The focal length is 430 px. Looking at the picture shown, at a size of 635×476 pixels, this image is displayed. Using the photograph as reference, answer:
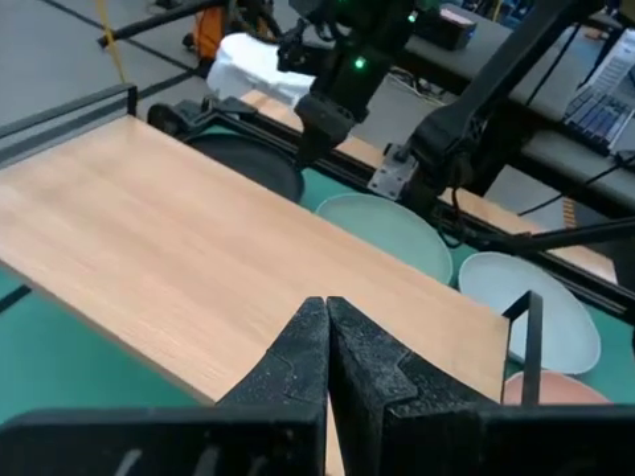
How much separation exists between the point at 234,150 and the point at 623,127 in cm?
94.6

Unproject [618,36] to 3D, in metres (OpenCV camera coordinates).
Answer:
(1.756, -1.180, 2.601)

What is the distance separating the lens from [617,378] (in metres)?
0.56

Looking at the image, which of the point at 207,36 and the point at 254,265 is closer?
the point at 254,265

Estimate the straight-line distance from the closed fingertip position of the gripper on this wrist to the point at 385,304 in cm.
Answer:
22.9

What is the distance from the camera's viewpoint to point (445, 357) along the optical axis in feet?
1.02

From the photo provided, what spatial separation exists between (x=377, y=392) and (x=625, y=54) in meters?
3.30

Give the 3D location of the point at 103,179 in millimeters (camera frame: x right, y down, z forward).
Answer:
(-174, -48, 338)

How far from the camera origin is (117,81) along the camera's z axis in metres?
2.24

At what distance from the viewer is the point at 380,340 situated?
0.08 metres

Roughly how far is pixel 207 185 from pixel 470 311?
24.6 centimetres

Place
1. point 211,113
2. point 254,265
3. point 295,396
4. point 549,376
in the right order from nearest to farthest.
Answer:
point 295,396, point 254,265, point 549,376, point 211,113

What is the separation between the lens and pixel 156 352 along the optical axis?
0.25 meters

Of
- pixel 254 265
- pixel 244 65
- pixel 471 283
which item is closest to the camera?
pixel 254 265

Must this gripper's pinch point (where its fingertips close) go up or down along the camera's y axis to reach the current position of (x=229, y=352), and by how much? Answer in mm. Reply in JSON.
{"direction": "down", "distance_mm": 51}

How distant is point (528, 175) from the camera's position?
2.999 ft

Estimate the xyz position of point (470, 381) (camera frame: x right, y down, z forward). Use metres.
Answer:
(0.105, 0.099, 0.301)

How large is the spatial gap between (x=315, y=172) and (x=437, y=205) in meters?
0.20

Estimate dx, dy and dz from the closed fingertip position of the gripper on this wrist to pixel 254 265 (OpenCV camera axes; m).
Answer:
(-0.051, 0.000, 0.210)

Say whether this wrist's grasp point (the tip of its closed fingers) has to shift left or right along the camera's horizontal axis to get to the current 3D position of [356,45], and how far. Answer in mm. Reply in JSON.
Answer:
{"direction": "right", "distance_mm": 35}

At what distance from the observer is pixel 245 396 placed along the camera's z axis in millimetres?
59

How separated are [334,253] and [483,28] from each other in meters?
0.96

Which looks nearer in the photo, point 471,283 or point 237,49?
point 471,283

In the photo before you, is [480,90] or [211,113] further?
[211,113]

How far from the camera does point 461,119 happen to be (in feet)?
2.00

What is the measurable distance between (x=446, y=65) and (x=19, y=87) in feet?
6.68

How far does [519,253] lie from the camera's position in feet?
2.14
